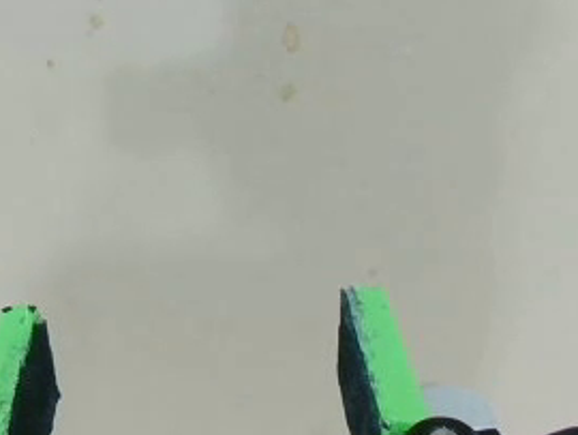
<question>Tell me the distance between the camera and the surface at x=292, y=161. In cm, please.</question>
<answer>32.1 centimeters</answer>
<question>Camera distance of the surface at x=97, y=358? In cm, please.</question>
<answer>35.4 centimeters</answer>
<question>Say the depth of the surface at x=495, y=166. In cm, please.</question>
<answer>32.8 centimeters</answer>
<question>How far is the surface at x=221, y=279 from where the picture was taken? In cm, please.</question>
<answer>34.1 centimeters</answer>
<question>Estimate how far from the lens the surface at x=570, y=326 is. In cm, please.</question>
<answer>36.4 centimeters</answer>
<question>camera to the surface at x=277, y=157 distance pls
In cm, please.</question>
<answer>32.0 centimeters</answer>
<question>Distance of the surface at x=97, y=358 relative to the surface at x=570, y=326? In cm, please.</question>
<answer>22.9 centimeters</answer>
